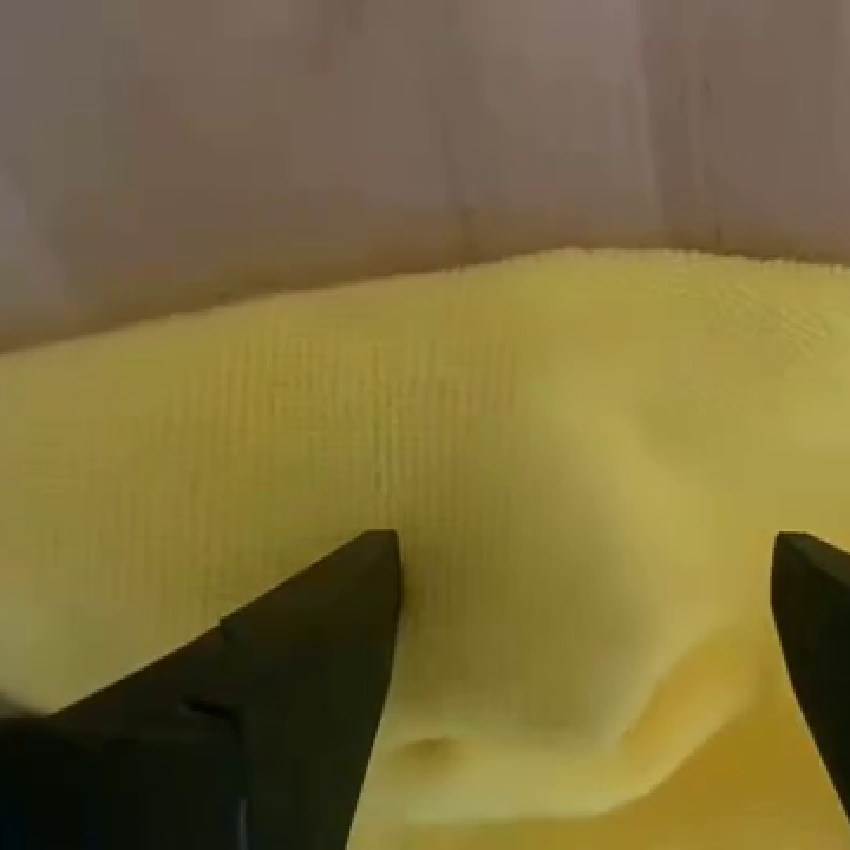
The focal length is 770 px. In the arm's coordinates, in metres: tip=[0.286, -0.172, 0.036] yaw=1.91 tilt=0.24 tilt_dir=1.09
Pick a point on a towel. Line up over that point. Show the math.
Towel: pixel (541, 520)
Spot straight below the gripper: (583, 524)
Offset right in the image ≈ -0.006 m
Offset up in the image ≈ 0.000 m
Image right, in the arm's axes = (cos(yaw), sin(yaw)) = (cos(1.91), sin(1.91)) = (-0.333, 0.943)
Image up, in the arm's axes = (-sin(yaw), cos(yaw)) = (-0.943, -0.333)
Move = offset right * image right + offset up * image up = -0.006 * (-0.333, 0.943) + 0.000 * (-0.943, -0.333) = (0.002, -0.006) m
Target = tip + move = (0.286, -0.172) + (0.002, -0.006) = (0.288, -0.178) m
Length of the move = sqrt(0.002^2 + (-0.006)^2) = 0.006 m
Already lined up (within 0.02 m)? 0.006 < 0.02, so yes
